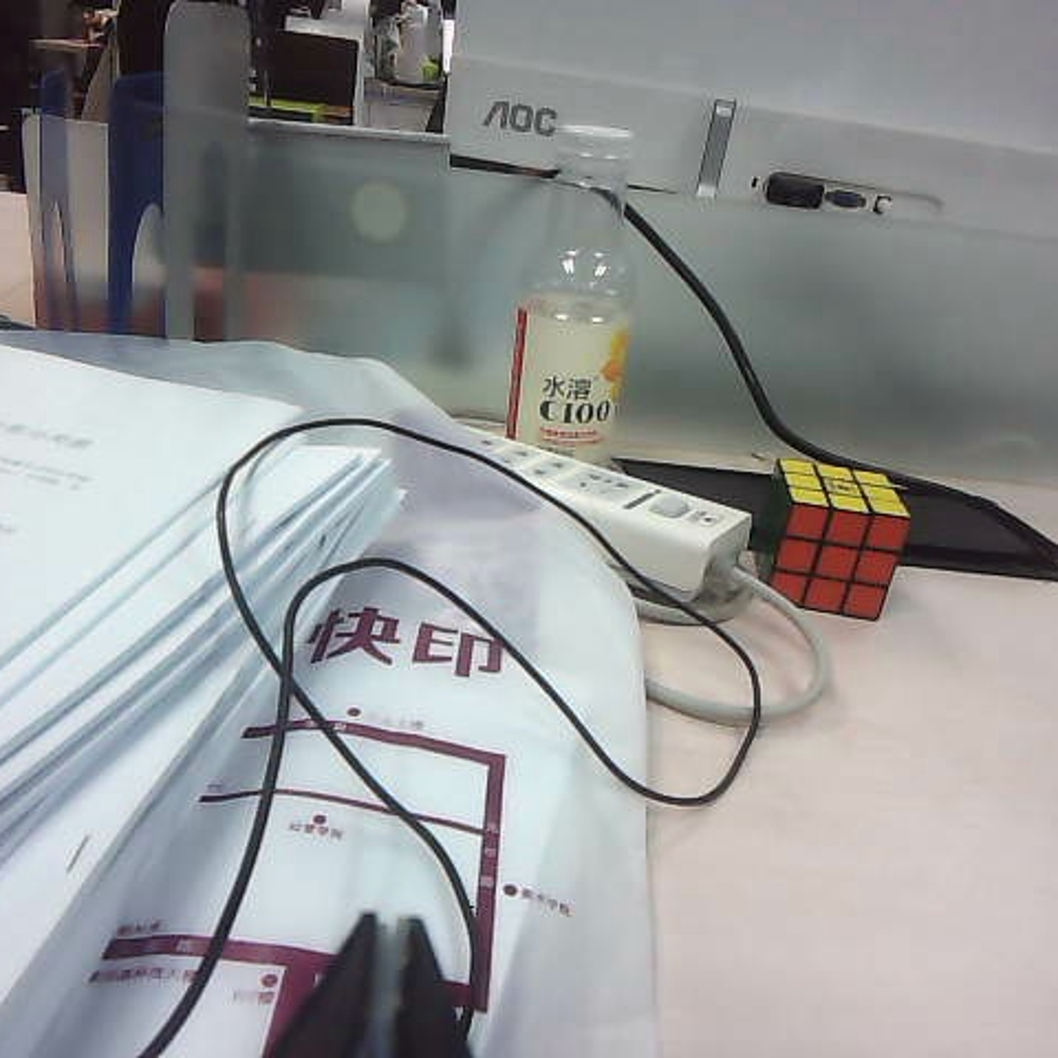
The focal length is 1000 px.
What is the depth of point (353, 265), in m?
0.631
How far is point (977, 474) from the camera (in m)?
0.709
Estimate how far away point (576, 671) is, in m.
0.385
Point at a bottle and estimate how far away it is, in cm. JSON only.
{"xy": [574, 307], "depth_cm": 54.4}
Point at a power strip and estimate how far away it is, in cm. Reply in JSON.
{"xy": [673, 534], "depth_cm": 46.6}
